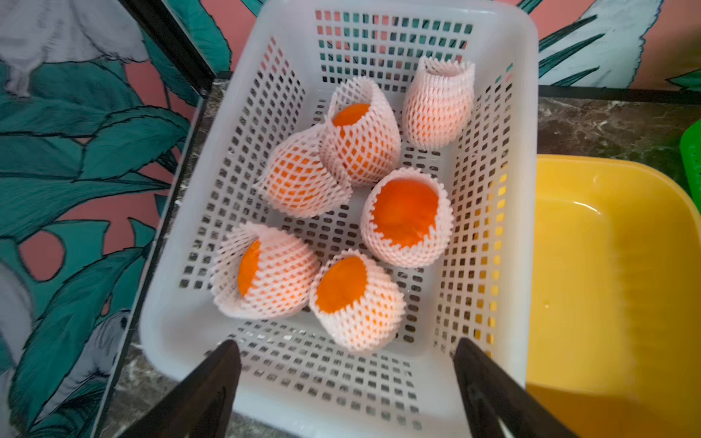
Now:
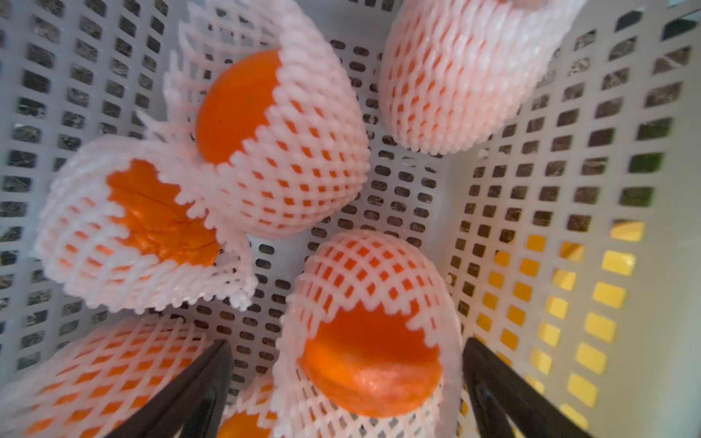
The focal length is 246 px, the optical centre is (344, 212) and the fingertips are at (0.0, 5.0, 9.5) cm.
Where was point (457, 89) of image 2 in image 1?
[433, 107]
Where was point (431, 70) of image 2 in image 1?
[422, 103]
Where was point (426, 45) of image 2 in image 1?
[419, 94]
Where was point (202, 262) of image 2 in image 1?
[333, 174]
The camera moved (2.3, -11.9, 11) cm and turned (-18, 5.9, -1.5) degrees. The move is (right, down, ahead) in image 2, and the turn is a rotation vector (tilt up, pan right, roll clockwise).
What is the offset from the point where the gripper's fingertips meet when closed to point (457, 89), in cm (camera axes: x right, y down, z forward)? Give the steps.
Match in image 1: (433, 107)
Lens distortion: small, but non-square pixels can throw off triangulation
Depth by eye ≈ 9.3 cm
Right of the camera ≈ 4.3 cm
Down from the camera ≈ -4.4 cm
From the fingertips = (right, down, depth) - fingertips = (4.3, -4.4, 9.3) - (0.0, 5.0, 9.5) = (4.3, -9.4, -0.2) cm
Would the fingertips close on that exact spot? no
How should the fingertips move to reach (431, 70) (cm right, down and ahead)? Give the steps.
Match in image 1: (422, 103)
Lens distortion: small, but non-square pixels can throw off triangulation
Depth by eye ≈ 9.3 cm
Right of the camera ≈ 3.3 cm
Down from the camera ≈ -5.0 cm
From the fingertips = (right, down, depth) - fingertips = (3.3, -5.0, 9.3) - (0.0, 5.0, 9.5) = (3.3, -10.0, -0.2) cm
Would the fingertips close on that exact spot? no
